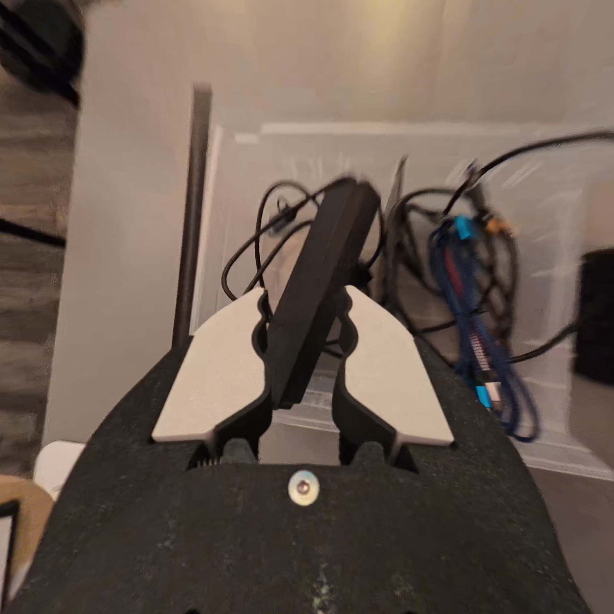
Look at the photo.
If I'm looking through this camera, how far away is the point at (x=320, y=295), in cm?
Around 16.8 centimetres
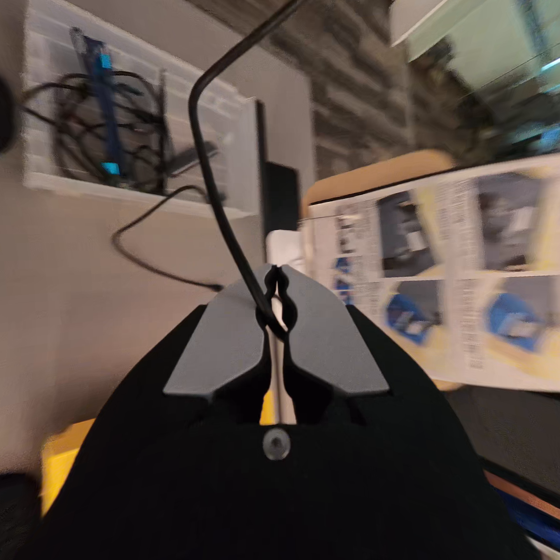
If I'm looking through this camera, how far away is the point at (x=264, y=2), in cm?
Around 147.6 centimetres
